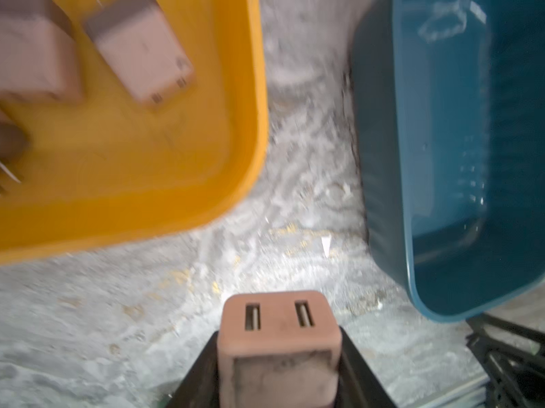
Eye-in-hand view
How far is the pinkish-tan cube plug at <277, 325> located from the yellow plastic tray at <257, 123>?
Just about 9 centimeters.
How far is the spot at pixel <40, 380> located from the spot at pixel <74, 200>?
Just about 14 centimeters.
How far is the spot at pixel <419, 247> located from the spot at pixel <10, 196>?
Just about 33 centimeters.
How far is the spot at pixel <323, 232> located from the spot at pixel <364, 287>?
Just about 7 centimeters.
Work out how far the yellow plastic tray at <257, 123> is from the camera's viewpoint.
It's about 12 centimeters away.
